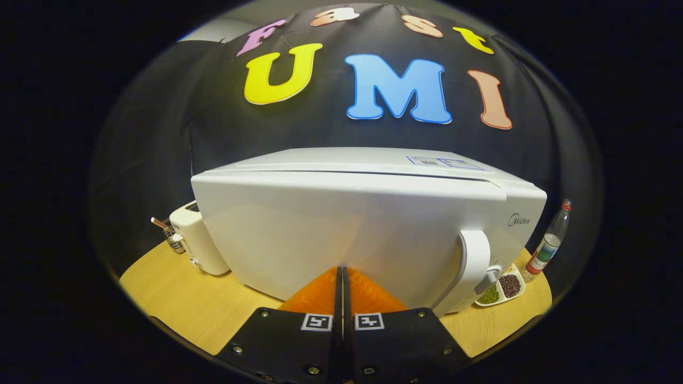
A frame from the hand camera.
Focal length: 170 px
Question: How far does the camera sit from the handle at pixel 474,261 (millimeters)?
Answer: 83 millimeters

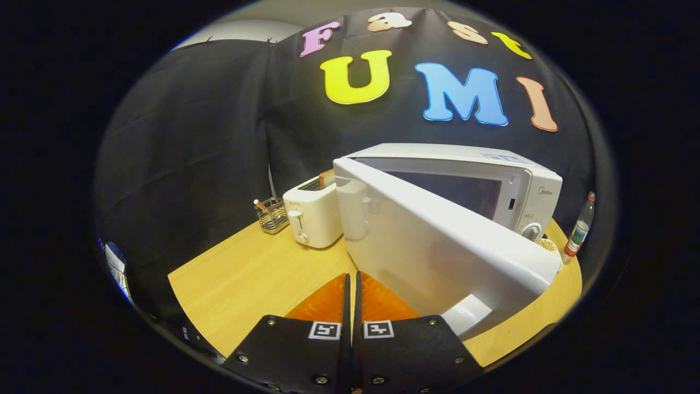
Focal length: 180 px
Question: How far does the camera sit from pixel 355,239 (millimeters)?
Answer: 301 millimeters

